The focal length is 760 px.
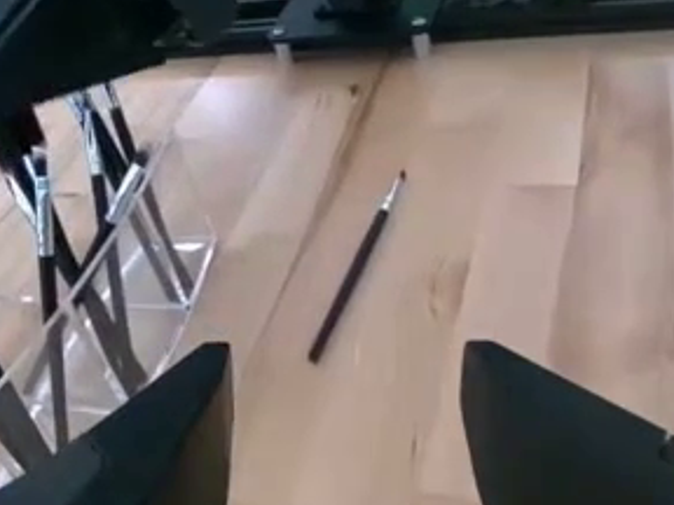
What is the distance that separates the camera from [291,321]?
0.374 meters

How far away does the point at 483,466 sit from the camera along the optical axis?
99mm

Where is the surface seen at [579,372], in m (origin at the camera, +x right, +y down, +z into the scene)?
(0.100, 0.050, 0.321)

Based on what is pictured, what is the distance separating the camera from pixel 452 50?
1.770 feet

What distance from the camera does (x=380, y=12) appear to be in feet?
1.803

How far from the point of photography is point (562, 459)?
0.255 feet

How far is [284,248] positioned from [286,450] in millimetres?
129

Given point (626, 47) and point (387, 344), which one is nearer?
point (387, 344)

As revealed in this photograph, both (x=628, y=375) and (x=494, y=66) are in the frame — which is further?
(x=494, y=66)

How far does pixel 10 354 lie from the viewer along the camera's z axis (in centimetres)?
39.5

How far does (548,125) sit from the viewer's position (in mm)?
453

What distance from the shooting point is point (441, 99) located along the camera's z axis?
49.6cm

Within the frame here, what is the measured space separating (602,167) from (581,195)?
25 millimetres

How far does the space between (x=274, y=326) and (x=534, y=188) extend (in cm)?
15.8

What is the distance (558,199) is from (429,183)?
7.1 centimetres

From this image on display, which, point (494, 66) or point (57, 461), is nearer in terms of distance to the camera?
point (57, 461)

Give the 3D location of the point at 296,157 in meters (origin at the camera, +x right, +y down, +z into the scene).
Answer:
(-0.026, -0.060, 0.478)
